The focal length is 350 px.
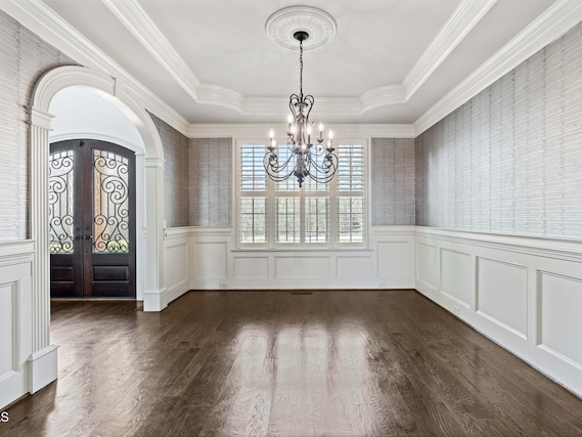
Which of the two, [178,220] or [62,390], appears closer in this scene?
[62,390]

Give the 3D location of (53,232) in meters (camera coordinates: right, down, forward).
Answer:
(-3.71, 0.22, 5.58)

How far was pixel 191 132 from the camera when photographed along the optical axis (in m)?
5.97

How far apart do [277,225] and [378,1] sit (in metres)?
3.81

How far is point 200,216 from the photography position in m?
6.00

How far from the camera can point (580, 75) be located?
95.7 inches

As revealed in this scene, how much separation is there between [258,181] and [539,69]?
4.14m

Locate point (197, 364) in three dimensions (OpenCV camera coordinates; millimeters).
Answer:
(-795, 1254, 3012)

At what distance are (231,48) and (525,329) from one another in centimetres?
394

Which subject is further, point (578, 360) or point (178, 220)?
point (178, 220)

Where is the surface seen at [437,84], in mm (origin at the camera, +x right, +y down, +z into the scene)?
(1765, -1614, 4133)

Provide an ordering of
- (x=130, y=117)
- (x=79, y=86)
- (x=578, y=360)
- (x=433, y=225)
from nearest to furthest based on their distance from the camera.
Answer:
1. (x=578, y=360)
2. (x=79, y=86)
3. (x=130, y=117)
4. (x=433, y=225)

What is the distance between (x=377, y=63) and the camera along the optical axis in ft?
13.3

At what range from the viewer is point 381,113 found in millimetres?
5264

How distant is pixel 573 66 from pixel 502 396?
8.06 ft

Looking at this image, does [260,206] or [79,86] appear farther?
[260,206]

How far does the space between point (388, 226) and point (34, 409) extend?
5015mm

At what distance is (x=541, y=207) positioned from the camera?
2.84 m

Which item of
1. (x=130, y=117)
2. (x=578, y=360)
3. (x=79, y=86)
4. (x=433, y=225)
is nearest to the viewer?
(x=578, y=360)

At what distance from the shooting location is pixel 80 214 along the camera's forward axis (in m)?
5.56

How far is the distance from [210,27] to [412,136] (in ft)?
12.8

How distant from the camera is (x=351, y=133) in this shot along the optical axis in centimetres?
592

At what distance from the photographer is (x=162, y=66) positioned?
3.68 metres
